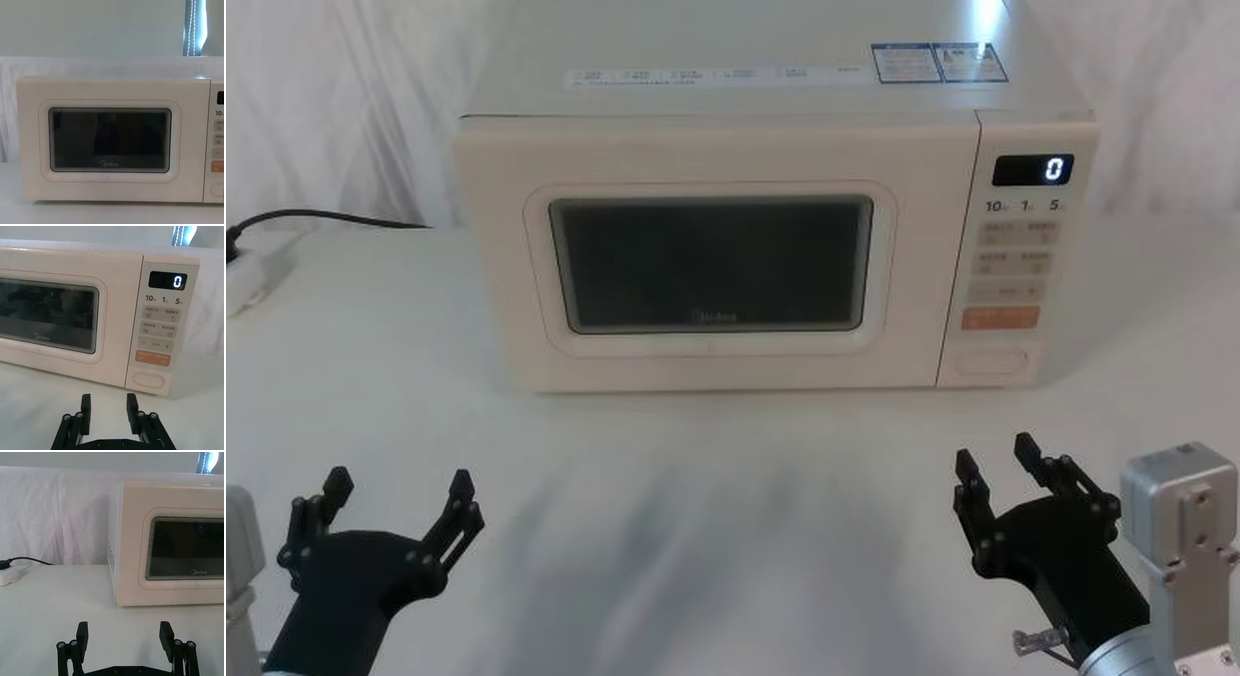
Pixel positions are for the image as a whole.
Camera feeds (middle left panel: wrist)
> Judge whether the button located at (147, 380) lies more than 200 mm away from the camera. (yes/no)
Yes
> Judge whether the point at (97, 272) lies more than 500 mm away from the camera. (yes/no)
No
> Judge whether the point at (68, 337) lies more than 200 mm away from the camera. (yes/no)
Yes
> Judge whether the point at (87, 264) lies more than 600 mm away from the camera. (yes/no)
No
